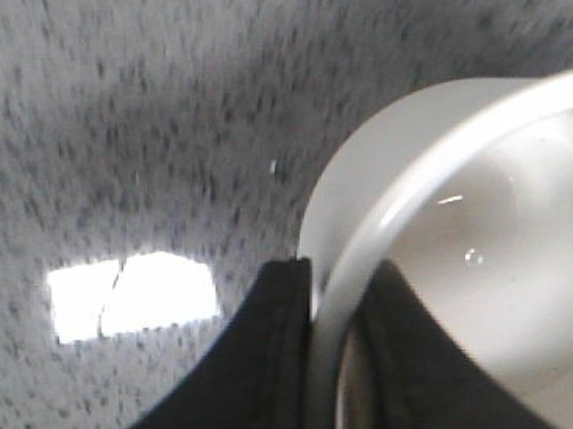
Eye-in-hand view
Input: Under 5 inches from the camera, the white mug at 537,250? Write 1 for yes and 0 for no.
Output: 0
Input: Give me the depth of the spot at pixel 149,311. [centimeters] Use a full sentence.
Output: From the viewpoint of this photo, the spot at pixel 149,311 is 20.9 centimeters away.
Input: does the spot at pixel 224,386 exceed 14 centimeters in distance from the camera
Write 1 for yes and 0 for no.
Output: 0
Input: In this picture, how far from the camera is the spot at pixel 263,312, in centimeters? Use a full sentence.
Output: In camera coordinates, the spot at pixel 263,312 has a depth of 10.2 centimeters.
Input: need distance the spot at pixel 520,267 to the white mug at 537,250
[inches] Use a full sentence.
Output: The estimated distance from the white mug at 537,250 to the spot at pixel 520,267 is 0.2 inches.
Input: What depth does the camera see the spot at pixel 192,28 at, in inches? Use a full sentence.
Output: The range from the camera to the spot at pixel 192,28 is 7.8 inches.
